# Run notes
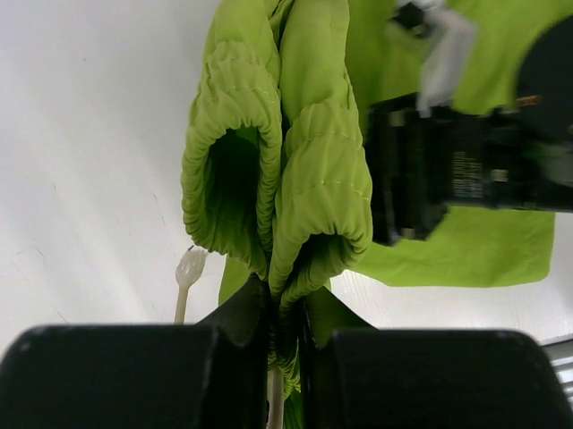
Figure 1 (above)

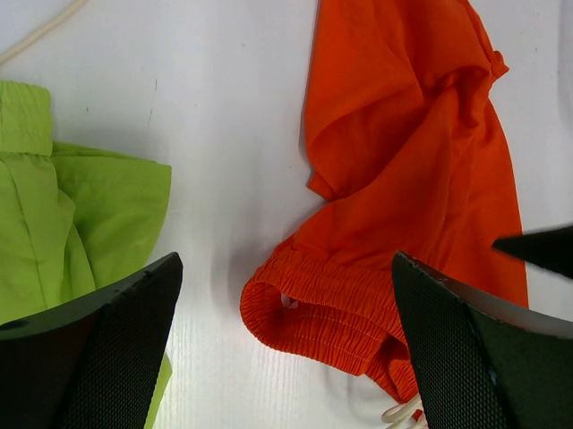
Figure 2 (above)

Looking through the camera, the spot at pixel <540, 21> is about 0.488 m away.
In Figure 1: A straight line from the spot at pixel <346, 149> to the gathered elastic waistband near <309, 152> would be 0.010 m long.
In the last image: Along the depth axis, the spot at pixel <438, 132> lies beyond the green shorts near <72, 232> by 0.098 m.
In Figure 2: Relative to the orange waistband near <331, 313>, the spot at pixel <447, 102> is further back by 0.085 m.
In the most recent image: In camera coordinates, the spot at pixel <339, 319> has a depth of 0.256 m.
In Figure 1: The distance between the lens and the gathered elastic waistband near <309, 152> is 0.095 m.
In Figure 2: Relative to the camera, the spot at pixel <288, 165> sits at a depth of 0.321 m.
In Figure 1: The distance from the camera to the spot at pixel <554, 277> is 0.401 m.
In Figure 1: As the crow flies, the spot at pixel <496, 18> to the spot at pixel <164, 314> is 0.473 m.
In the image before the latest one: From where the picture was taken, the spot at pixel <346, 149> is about 0.095 m away.
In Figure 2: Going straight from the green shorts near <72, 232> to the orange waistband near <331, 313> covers 0.188 m.
